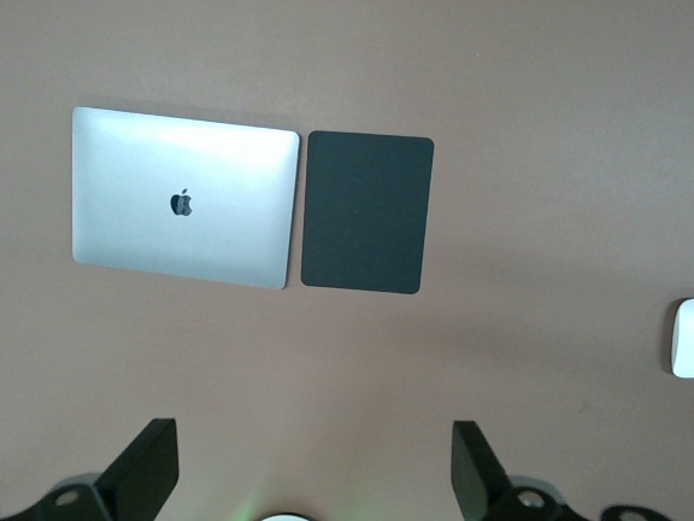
In the real scene, pixel (646, 239) and pixel (437, 385) are separated by 34.1 centimeters, point to point.
The estimated depth of pixel (24, 273) from the camera is 66.4 centimeters.
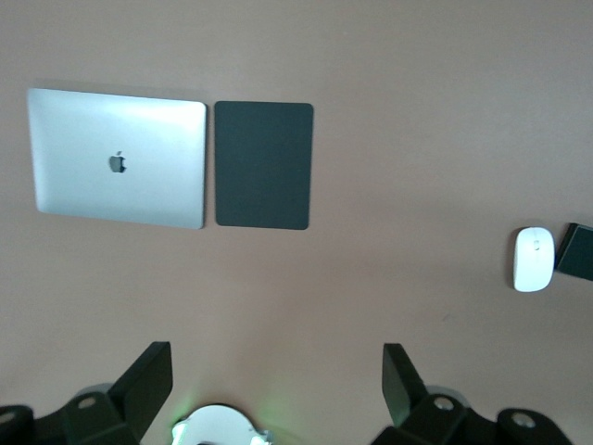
In the real scene, pixel (454, 185) and pixel (368, 184) are separated by 14.1 centimeters, point to point.
The estimated depth of pixel (367, 277) from the camera is 63.3 centimeters.
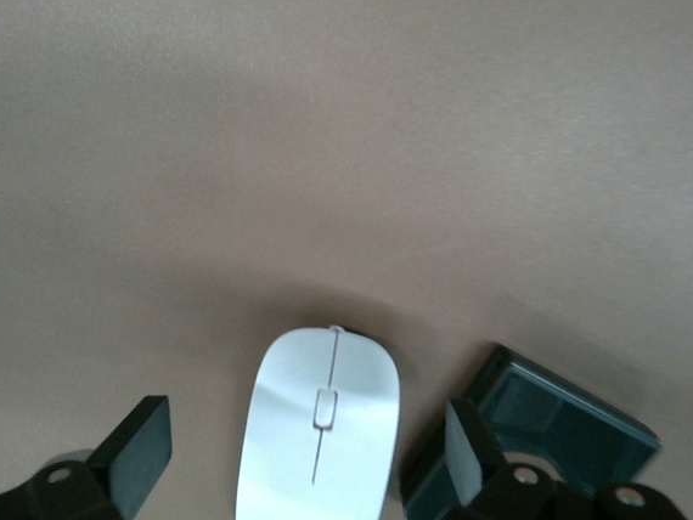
In the real scene, pixel (660, 315) and pixel (455, 139) are separated by 10.6 centimeters, point to point.
The estimated depth of pixel (537, 199) from the camera is 17.4 centimeters.
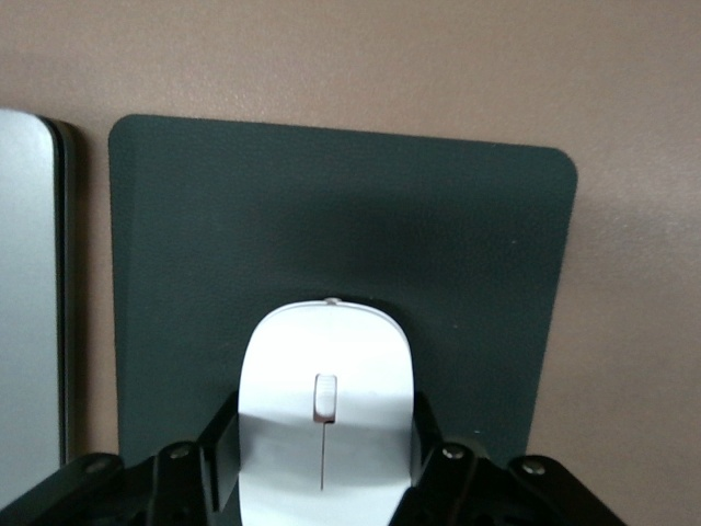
In the real scene, pixel (324, 239) and pixel (629, 145) are separated by 10.8 centimeters, point to point.
The estimated depth of pixel (26, 226) from the camera is 14.5 centimeters.
